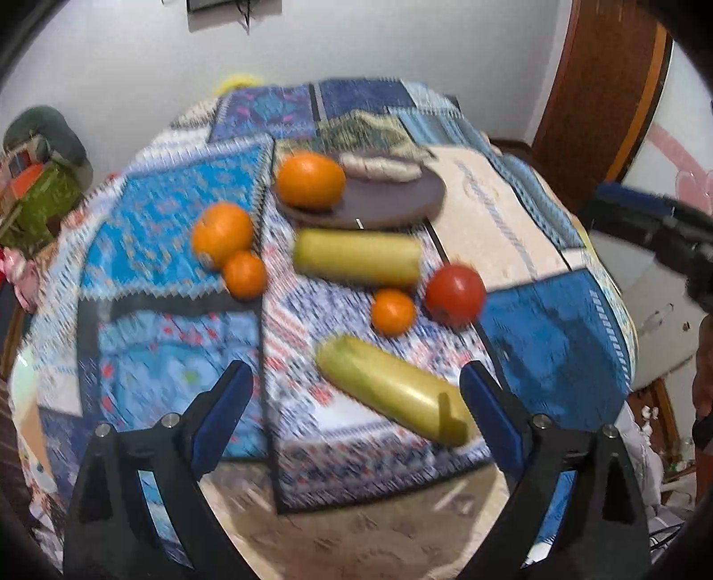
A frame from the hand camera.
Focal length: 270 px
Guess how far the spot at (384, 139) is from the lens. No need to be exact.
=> around 401 millimetres
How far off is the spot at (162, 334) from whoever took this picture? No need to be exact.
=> around 177 millimetres
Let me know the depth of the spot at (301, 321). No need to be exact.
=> around 207 millimetres
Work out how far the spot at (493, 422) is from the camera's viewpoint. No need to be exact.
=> around 76 millimetres
